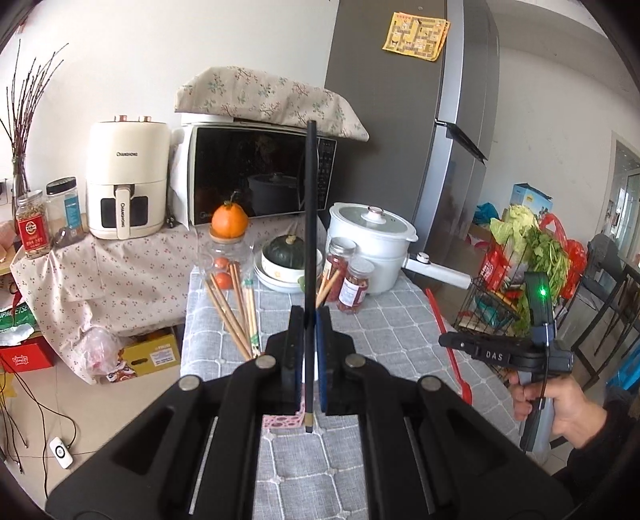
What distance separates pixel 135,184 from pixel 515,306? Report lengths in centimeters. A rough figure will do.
It comes to 97 centimeters.
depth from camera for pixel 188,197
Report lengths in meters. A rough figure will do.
I'd estimate 0.53 meters.
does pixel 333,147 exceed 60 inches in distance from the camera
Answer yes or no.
no
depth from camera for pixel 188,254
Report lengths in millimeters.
601 millimeters from the camera.
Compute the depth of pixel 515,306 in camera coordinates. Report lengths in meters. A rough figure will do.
Roughly 0.45 meters from the viewpoint.
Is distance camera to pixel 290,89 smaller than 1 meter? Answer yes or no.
yes
